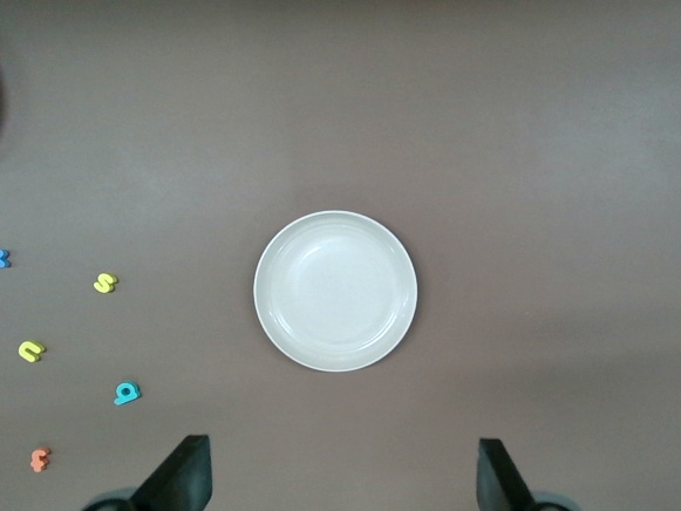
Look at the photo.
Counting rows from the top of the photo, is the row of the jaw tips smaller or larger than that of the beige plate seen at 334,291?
Larger.
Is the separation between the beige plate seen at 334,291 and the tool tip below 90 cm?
Yes.
